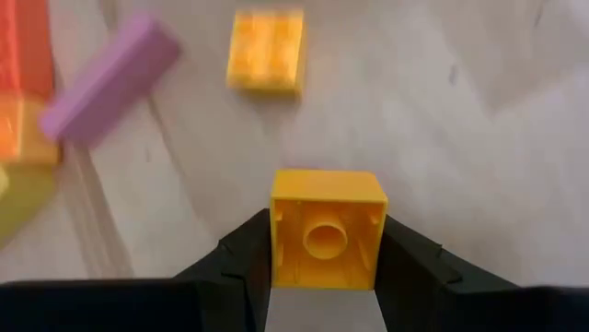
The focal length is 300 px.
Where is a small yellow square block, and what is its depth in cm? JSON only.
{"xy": [267, 52], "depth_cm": 12.8}
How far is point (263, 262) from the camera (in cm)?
7.3
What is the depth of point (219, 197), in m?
0.147
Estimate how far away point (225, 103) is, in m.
0.151
